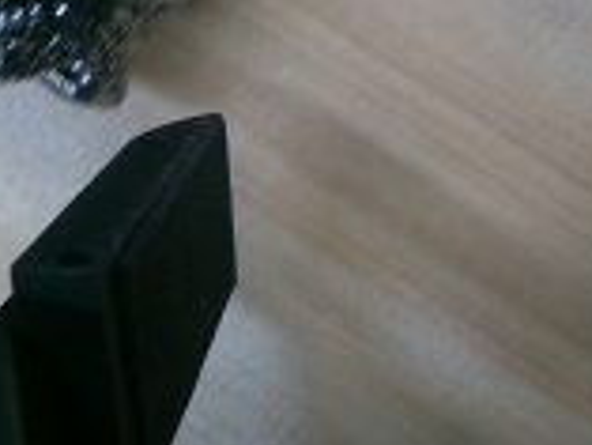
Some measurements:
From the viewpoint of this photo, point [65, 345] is 7cm away.
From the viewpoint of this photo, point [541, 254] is 11cm away.
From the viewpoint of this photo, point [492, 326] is 11cm away.
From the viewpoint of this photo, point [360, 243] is 12cm away.
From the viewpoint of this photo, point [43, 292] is 7cm away.
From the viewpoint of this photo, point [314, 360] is 12cm away.
